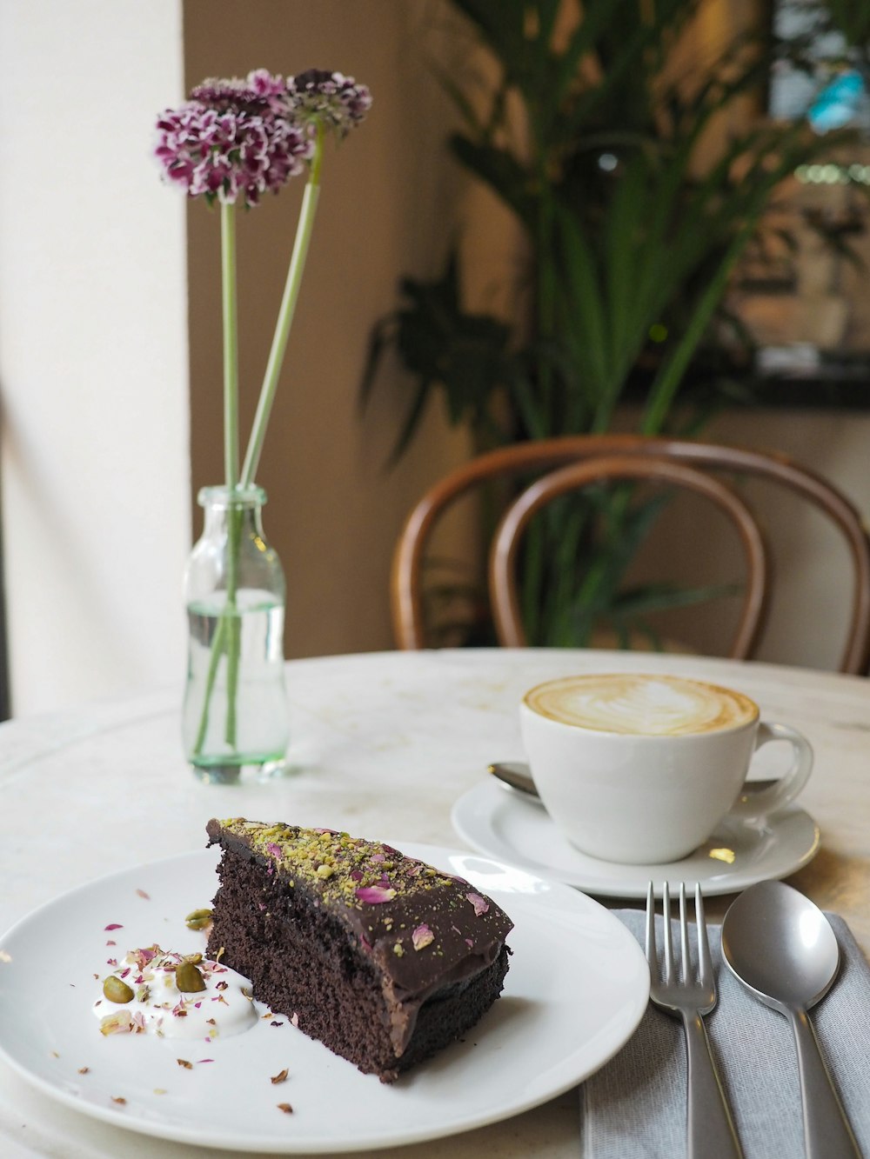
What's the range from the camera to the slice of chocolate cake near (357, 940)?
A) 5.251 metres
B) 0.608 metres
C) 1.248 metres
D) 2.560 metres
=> B)
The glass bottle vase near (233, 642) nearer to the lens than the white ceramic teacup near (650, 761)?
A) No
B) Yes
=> A)
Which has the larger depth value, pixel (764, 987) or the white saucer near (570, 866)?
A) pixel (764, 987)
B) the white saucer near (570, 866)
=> B)
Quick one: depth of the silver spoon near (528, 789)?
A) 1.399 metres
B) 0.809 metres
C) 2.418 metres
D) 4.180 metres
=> B)
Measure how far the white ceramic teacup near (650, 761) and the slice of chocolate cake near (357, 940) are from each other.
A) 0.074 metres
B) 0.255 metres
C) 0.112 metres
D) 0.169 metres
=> D)
